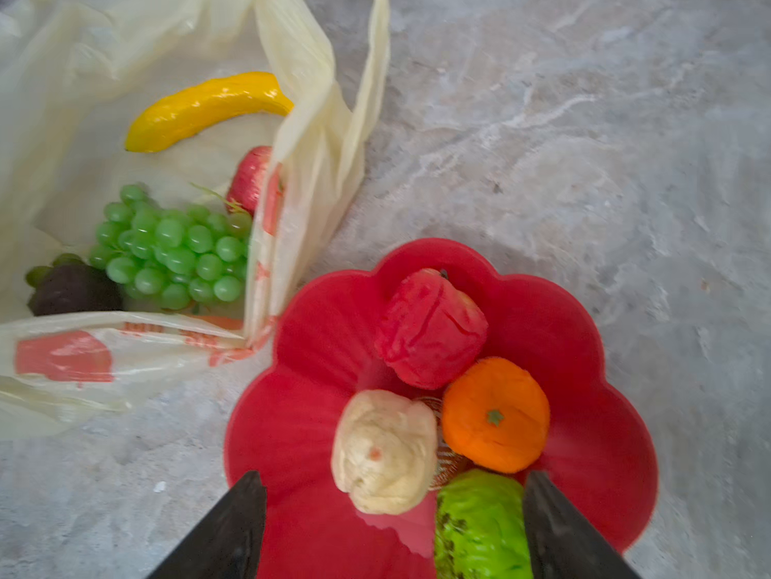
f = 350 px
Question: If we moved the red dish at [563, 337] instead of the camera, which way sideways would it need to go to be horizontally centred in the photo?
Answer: left

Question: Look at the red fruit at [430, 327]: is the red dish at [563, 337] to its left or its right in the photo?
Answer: right

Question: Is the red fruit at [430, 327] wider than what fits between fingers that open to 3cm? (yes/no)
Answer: yes

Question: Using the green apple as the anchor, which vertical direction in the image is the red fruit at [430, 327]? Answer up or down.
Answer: up

